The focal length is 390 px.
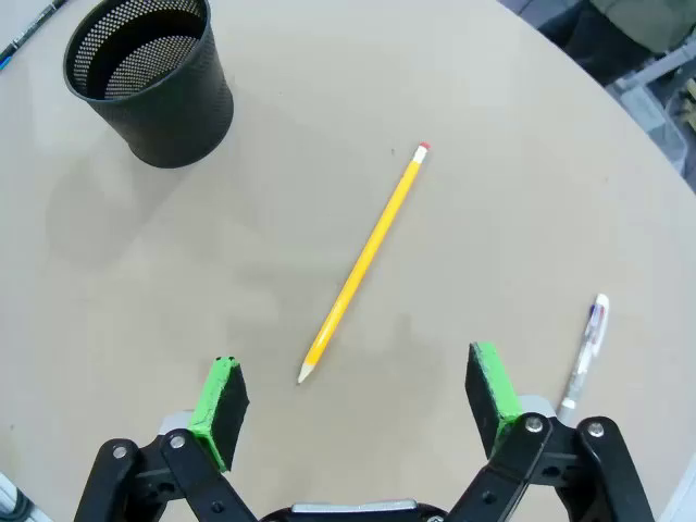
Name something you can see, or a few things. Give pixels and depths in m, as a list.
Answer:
- yellow pencil (364,261): 0.252 m
- pen holder (174,120): 0.187 m

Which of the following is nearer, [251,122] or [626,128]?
[251,122]

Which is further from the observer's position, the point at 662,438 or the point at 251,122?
the point at 662,438

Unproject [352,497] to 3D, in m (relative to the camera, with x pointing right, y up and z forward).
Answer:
(0.003, -0.157, 0.241)

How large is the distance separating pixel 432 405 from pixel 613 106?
331 mm

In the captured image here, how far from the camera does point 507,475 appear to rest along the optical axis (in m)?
0.07

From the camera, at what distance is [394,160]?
264 millimetres

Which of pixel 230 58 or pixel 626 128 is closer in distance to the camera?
pixel 230 58

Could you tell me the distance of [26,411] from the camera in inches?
8.21

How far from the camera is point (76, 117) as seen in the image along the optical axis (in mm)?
232

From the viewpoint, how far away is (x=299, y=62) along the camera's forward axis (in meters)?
0.26

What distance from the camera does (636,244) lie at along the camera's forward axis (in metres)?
0.29

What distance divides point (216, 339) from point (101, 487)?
6.71 inches

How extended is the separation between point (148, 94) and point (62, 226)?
142 mm

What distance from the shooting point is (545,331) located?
0.889ft

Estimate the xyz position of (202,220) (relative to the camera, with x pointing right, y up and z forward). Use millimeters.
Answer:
(-94, 32, 242)

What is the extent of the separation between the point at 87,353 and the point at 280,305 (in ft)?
0.46

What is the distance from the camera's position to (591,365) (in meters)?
0.28
